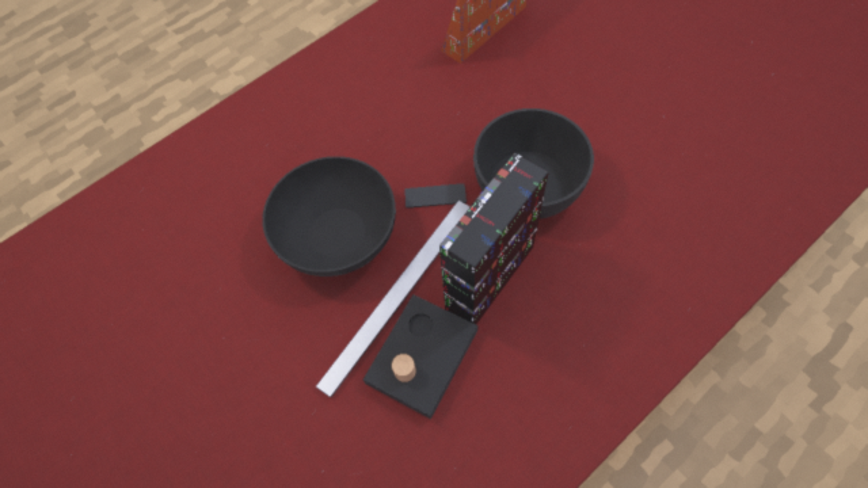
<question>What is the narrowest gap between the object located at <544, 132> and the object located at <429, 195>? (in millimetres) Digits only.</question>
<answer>23</answer>
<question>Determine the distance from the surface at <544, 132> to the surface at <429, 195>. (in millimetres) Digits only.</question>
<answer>158</answer>
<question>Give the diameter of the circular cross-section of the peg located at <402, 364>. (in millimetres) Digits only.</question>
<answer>22</answer>
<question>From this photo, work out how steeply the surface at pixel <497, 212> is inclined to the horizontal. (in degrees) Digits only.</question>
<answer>0</answer>
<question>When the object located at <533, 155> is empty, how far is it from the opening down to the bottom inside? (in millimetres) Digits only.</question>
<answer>57</answer>
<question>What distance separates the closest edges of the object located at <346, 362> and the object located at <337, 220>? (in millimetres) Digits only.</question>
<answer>36</answer>
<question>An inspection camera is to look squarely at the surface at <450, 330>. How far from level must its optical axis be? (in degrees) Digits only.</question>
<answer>90</answer>
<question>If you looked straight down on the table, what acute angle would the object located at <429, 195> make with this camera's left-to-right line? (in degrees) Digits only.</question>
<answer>4</answer>
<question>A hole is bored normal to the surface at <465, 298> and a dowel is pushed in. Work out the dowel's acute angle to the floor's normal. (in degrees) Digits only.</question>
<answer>90</answer>
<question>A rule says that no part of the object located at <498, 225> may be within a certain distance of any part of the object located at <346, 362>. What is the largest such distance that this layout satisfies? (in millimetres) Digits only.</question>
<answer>43</answer>
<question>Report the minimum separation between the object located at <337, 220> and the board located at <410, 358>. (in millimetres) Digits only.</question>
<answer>57</answer>
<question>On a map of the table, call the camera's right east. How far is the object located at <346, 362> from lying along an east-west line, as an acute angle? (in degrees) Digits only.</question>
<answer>56</answer>
